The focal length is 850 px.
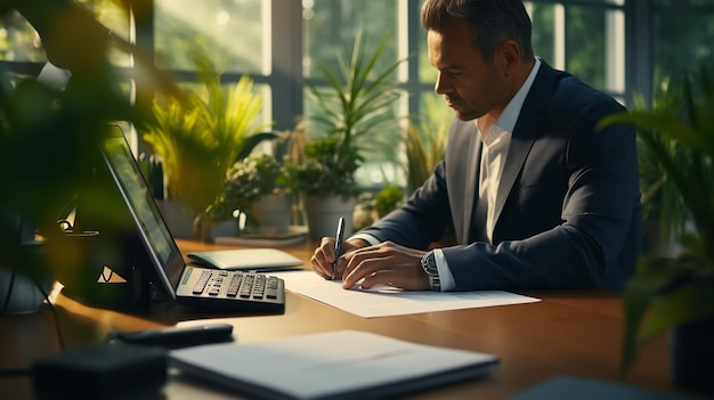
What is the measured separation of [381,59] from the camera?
482cm

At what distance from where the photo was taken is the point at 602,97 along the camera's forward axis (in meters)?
2.31

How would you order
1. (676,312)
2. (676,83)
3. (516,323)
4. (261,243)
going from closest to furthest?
(676,312)
(516,323)
(261,243)
(676,83)

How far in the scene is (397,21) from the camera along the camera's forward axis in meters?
4.73

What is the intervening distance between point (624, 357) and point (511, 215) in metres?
1.56

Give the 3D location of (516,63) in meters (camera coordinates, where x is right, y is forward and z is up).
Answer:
(0.46, 2.46, 0.40)

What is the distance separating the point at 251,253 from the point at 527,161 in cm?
80

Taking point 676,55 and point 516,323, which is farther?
point 676,55

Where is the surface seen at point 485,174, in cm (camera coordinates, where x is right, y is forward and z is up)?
(39, 260, 8)

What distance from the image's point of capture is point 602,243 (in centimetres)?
198

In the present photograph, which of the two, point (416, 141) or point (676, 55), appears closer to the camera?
point (416, 141)

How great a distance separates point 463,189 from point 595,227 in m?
0.68

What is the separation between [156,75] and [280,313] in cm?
126

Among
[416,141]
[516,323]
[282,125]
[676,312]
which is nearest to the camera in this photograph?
[676,312]

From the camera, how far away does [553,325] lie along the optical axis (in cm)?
138

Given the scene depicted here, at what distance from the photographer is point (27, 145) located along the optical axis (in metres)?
0.28

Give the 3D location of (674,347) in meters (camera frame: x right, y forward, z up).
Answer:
(0.36, 0.96, -0.17)

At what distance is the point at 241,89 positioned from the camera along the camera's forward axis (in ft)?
11.1

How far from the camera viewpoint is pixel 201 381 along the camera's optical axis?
100cm

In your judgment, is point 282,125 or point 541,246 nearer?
point 541,246

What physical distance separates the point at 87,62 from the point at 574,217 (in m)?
1.86

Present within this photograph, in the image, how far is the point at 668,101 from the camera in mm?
4930

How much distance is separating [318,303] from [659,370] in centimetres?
73
